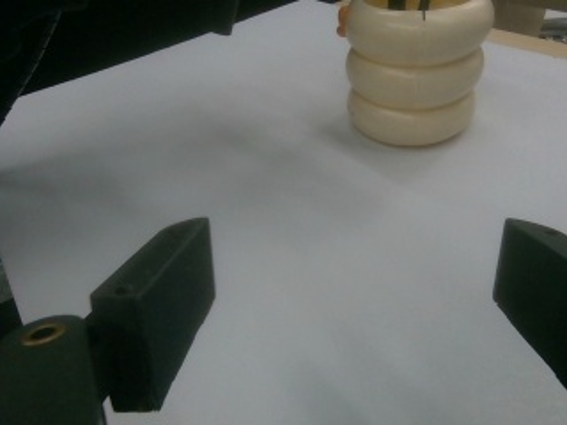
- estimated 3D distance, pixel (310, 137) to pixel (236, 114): 86mm.
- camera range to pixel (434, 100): 260mm.
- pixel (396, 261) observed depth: 219mm.
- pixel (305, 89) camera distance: 388mm.
